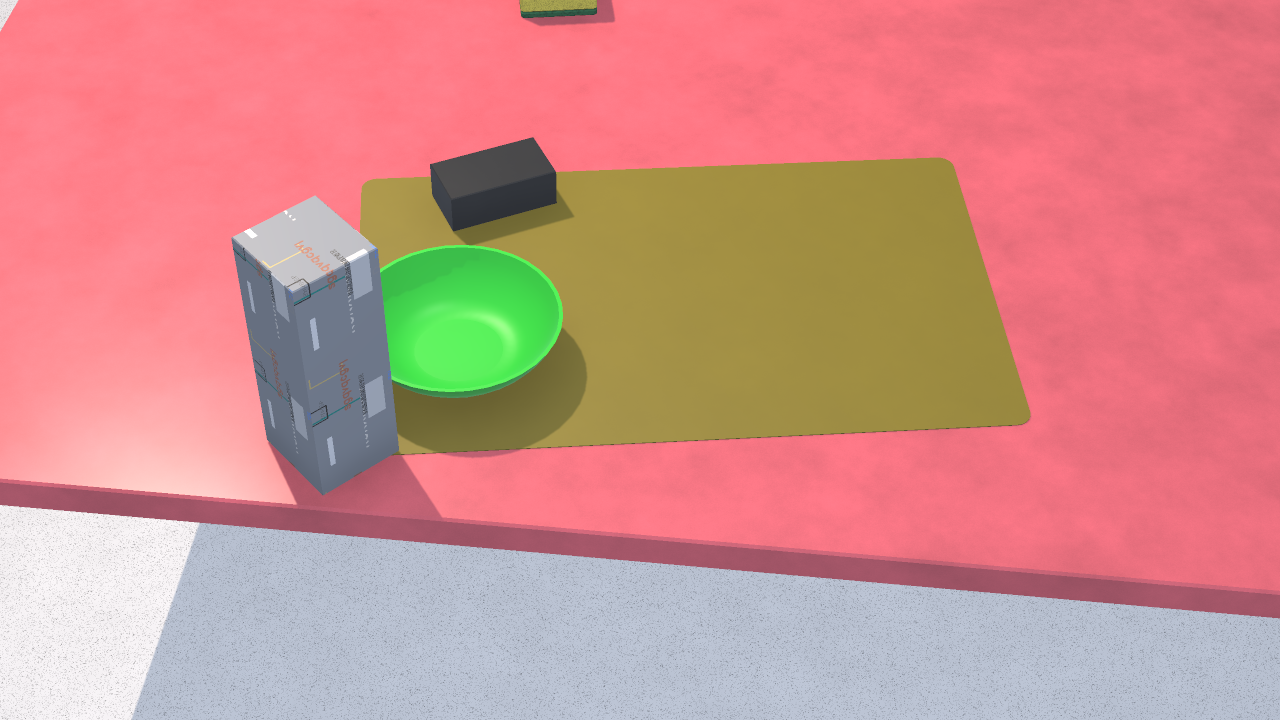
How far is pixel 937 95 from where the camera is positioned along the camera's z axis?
170.0 cm

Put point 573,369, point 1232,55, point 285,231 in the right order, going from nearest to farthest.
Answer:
point 285,231 < point 573,369 < point 1232,55

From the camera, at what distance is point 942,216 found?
62.23 inches

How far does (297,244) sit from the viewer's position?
124.7cm

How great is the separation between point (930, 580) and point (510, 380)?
332 mm

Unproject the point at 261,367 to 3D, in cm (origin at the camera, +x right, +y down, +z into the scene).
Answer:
(-26.3, 0.5, 132.5)

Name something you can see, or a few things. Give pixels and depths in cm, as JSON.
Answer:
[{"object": "bowl", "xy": [466, 319], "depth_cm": 147.8}]

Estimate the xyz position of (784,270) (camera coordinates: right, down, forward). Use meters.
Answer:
(0.116, -0.072, 1.530)

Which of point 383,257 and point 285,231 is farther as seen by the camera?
point 383,257

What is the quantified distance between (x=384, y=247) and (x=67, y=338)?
25.7cm

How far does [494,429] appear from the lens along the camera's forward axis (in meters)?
1.401

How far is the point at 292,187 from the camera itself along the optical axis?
159.4 centimetres

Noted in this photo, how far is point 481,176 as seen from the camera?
155.3 centimetres

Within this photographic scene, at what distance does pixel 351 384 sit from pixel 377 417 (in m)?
0.048

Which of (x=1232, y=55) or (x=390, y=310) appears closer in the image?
(x=390, y=310)

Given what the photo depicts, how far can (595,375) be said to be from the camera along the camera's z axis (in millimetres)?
1442

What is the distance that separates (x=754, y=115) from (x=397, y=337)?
0.410m

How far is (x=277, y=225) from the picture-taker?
126.0 cm
